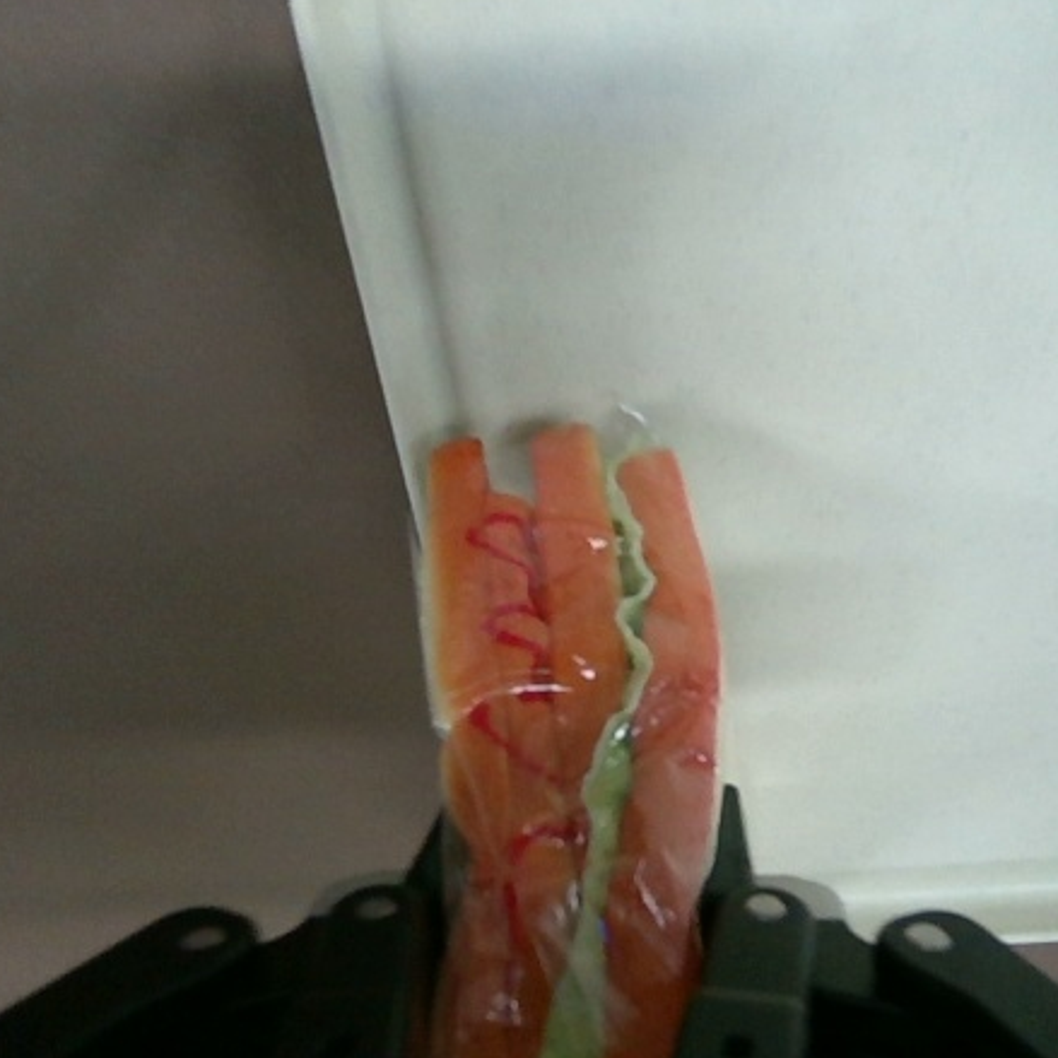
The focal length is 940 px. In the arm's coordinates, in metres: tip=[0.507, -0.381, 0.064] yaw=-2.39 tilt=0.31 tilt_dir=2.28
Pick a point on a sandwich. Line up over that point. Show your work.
Sandwich: at (567, 712)
Going straight down, the gripper lands at: (618, 633)
Error right in the picture: about -0.001 m
Error up in the picture: about 0.040 m (measured in the arm's xy plane; from this camera angle, the point appears below the landing spot)
Picture right, in the arm's axes = (cos(yaw), sin(yaw)) = (cos(-2.39), sin(-2.39)) = (-0.731, -0.683)
Picture up, in the arm's axes = (-sin(yaw), cos(yaw)) = (0.683, -0.731)
Move = error right * picture right + error up * picture up = -0.001 * (-0.731, -0.683) + 0.040 * (0.683, -0.731) = (0.028, -0.029) m
Target = tip + move = (0.507, -0.381) + (0.028, -0.029) = (0.535, -0.410) m
Distance to move = sqrt(0.028^2 + (-0.029)^2) = 0.040 m
Lined up before moving (within 0.02 m)? 0.040 >= 0.02, so no
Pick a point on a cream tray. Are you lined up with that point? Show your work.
Cream tray: at (977, 422)
Going straight down, the gripper lands at: (618, 633)
Error right in the picture: about 0.076 m
Error up in the picture: about 0.052 m
Picture right, in the arm's axes = (cos(yaw), sin(yaw)) = (cos(-2.39), sin(-2.39)) = (-0.731, -0.683)
Picture up, in the arm's axes = (-sin(yaw), cos(yaw)) = (0.683, -0.731)
Move = error right * picture right + error up * picture up = 0.076 * (-0.731, -0.683) + 0.052 * (0.683, -0.731) = (-0.020, -0.090) m
Target = tip + move = (0.507, -0.381) + (-0.020, -0.090) = (0.487, -0.471) m
Distance to move = sqrt((-0.020)^2 + (-0.090)^2) = 0.092 m
Lined up (within 0.02 m)? 0.092 >= 0.02, so no
